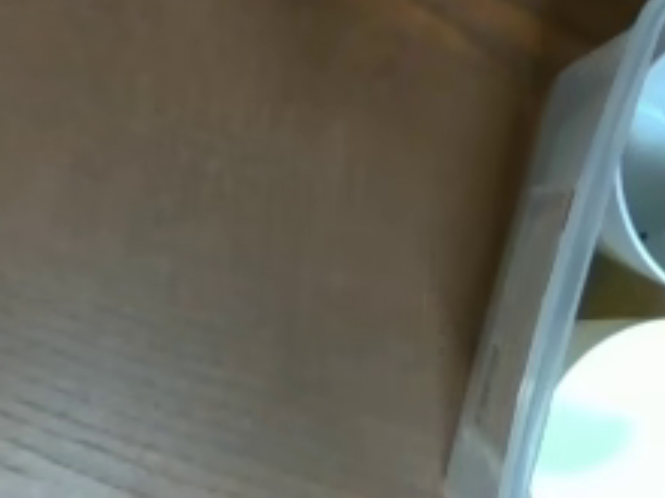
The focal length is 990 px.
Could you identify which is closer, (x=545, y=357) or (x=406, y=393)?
(x=545, y=357)

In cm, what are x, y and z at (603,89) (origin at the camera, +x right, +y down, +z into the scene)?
(8.0, -4.7, 29.0)

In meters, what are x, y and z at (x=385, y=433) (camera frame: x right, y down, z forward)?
(0.019, 0.064, 0.343)

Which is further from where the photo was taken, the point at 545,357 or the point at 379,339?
the point at 379,339

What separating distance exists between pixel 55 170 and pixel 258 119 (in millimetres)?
68

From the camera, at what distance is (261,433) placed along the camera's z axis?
337mm

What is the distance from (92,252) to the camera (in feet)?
1.073

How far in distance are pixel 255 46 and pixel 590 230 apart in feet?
0.450

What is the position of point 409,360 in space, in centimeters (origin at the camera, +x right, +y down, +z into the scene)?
(2.7, 3.9, 34.3)

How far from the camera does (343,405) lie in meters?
0.340

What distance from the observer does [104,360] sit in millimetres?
329

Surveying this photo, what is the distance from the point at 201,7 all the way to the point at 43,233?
9.1 centimetres

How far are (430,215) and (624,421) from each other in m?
0.106

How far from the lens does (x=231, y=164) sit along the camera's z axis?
0.331 meters

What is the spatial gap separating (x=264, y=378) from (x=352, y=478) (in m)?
0.047

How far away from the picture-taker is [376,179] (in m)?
0.338

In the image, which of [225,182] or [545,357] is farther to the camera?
[225,182]

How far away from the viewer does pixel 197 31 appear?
32.7 centimetres

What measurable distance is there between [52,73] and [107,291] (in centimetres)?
7.3

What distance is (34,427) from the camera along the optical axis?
1.075 feet

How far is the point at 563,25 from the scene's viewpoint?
34.3 centimetres
